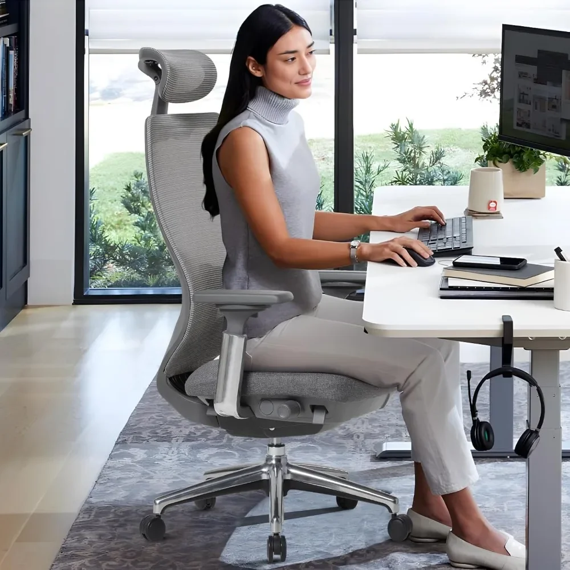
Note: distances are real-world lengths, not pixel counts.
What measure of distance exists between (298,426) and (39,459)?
1.62m

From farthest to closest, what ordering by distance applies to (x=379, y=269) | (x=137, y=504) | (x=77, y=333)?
(x=77, y=333), (x=137, y=504), (x=379, y=269)

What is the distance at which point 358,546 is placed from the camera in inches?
158

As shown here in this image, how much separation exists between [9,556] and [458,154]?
499 cm

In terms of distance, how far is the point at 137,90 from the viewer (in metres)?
8.45

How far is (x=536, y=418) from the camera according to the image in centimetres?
301

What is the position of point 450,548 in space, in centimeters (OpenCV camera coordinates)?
(38, 60, 378)

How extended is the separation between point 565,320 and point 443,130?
5788 millimetres

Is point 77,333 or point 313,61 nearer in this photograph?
point 313,61

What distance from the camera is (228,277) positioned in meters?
3.86

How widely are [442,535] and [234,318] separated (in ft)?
3.08

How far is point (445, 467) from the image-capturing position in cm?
355

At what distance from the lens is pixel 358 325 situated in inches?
155

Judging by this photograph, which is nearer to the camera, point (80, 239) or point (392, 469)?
point (392, 469)

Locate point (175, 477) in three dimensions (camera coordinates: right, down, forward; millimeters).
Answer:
(-318, 561, 4790)

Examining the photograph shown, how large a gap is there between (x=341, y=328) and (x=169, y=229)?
0.47m

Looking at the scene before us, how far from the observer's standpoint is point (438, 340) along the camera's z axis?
379cm

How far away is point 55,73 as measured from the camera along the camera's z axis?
27.1 feet

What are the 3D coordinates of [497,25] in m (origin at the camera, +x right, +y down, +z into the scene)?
(1.07, -1.31, 8.28)

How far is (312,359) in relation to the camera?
3.61m

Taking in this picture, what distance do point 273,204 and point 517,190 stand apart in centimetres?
177

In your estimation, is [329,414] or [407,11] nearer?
[329,414]

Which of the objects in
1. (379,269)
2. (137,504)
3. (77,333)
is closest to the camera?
(379,269)
